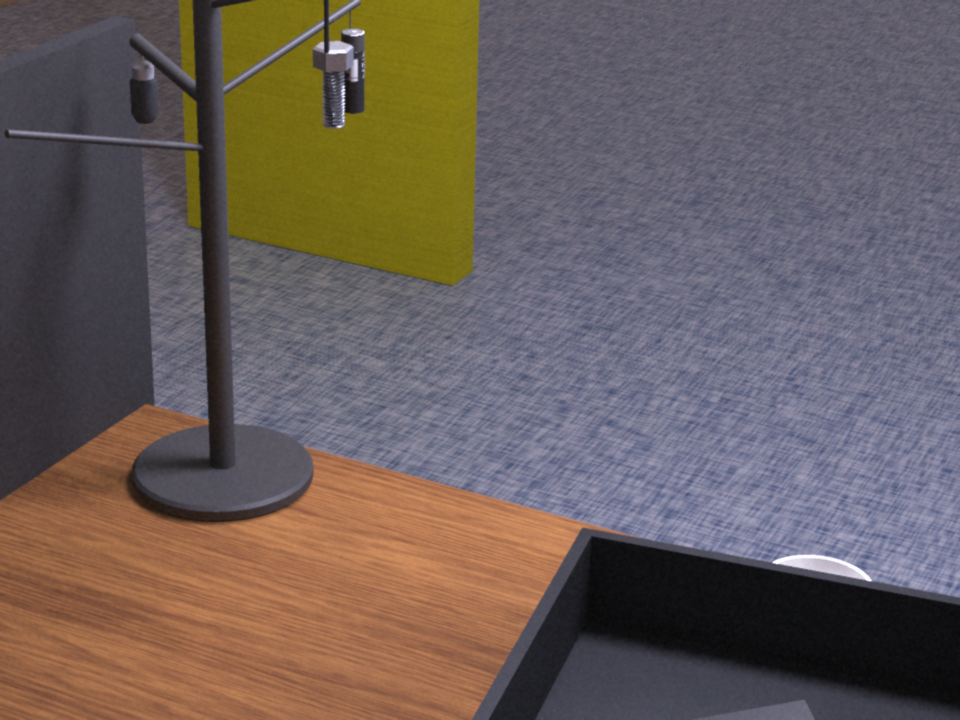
the surface at (782, 341) camera depth: 3.52 meters
the plug at pixel (143, 93) depth from viewpoint: 1.57 meters
the surface at (949, 698) or the surface at (138, 337) in front: the surface at (949, 698)
the surface at (237, 501) range from camera: 1.60 meters
depth offset the surface at (516, 265) relative to the battery at pixel (354, 73): 2.21 meters
viewer distance to the surface at (424, 45): 3.53 meters
